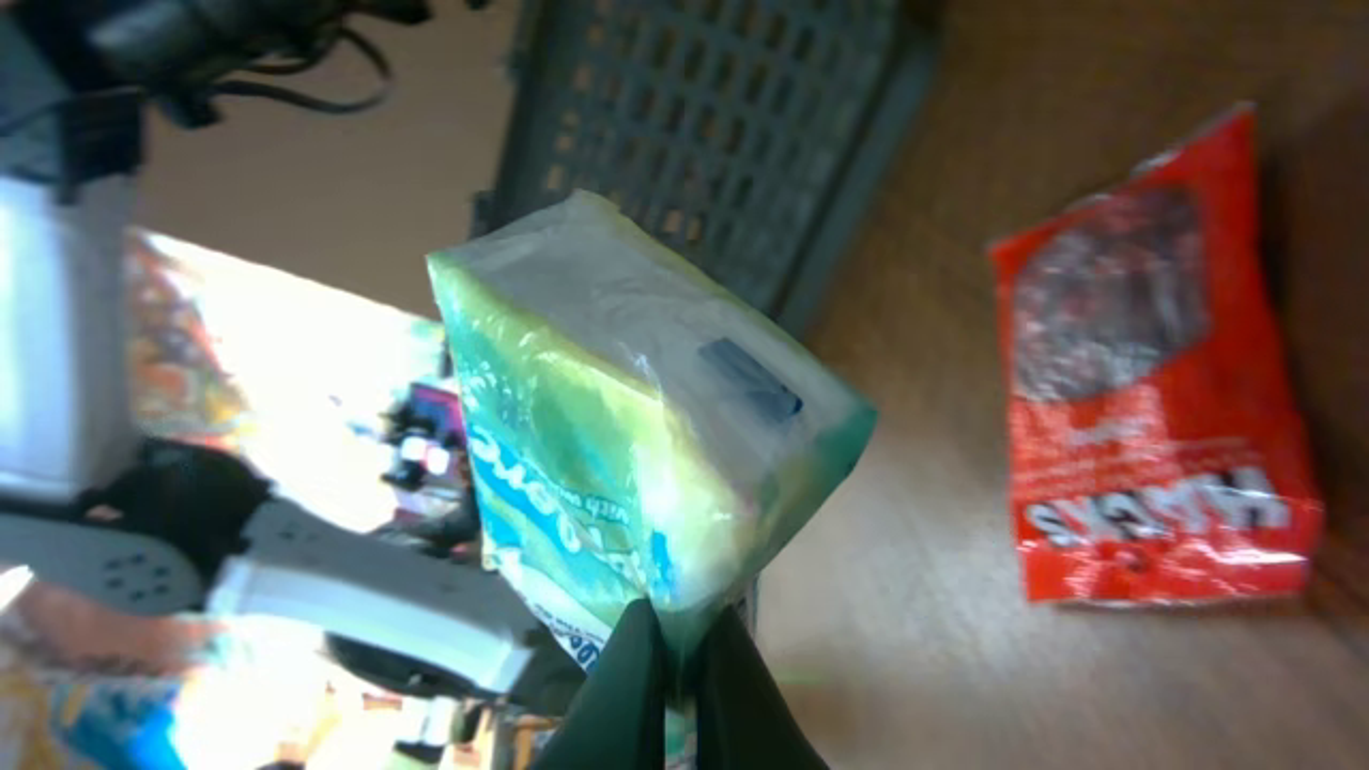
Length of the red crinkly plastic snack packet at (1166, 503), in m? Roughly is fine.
0.15 m
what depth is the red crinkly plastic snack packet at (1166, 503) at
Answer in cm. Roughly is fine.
22 cm
